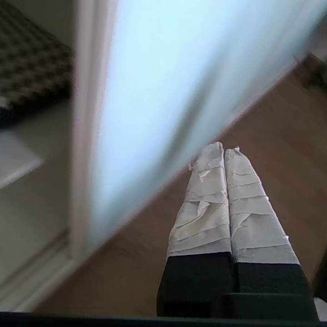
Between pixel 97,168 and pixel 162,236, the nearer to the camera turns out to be pixel 97,168.
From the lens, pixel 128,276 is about 1002 millimeters away.
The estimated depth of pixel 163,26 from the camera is 395 millimeters.
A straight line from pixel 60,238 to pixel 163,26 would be 761 millimeters long.
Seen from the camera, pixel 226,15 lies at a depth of 534 millimeters.
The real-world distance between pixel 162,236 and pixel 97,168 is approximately 675 millimeters.
